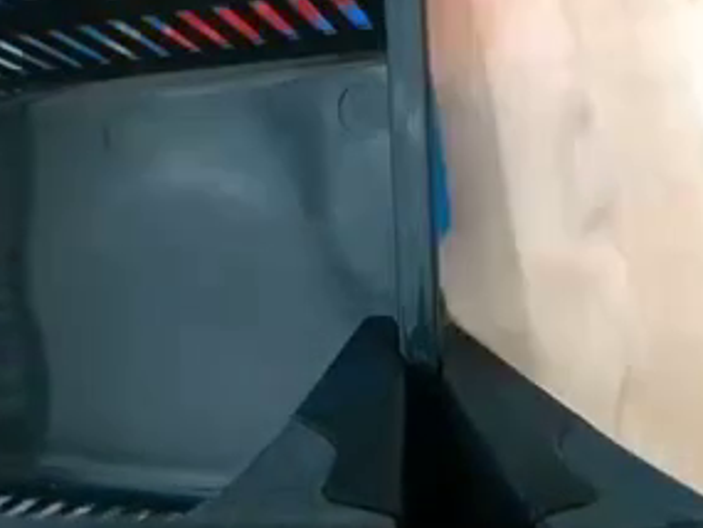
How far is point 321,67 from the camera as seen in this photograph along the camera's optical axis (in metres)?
0.164

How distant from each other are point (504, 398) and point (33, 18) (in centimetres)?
12.4

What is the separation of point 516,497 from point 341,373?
0.095 feet

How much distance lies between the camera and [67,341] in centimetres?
18.6

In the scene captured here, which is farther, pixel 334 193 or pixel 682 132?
pixel 682 132

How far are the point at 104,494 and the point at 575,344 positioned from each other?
9.01 inches

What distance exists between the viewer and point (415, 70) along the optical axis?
0.094 metres

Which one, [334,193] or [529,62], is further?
[529,62]

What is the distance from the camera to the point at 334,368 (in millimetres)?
88

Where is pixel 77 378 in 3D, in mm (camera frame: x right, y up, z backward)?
(-63, -26, -186)

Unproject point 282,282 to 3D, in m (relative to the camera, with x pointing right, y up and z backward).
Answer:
(-0.014, -0.004, -0.166)

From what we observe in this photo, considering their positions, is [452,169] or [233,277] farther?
[452,169]

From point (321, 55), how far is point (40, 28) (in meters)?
0.057

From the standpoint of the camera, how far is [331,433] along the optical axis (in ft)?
0.240

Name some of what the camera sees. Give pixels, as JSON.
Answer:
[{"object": "black mesh-walled plastic basket", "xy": [20, 243]}]

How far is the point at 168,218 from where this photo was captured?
0.177 meters

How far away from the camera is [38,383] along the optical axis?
0.190m

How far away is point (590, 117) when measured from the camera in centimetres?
36.8
